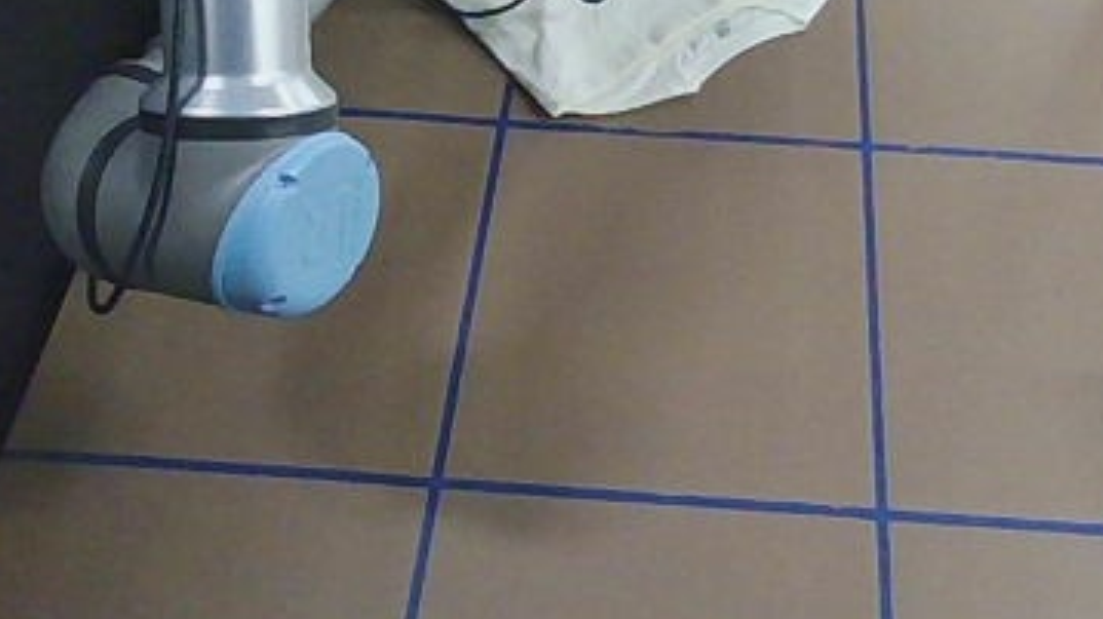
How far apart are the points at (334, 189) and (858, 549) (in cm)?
57.3
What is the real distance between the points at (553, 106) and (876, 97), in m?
0.360
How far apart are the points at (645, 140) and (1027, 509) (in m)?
0.527
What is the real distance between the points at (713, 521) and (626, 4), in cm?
61.6
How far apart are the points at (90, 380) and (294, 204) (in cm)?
55.7
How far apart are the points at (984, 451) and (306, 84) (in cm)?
69.2
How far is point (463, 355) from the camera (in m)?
1.089
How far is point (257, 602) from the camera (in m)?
0.959
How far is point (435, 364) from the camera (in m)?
1.085
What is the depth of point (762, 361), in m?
1.088
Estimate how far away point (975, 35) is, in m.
1.327
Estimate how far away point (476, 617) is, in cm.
95.6
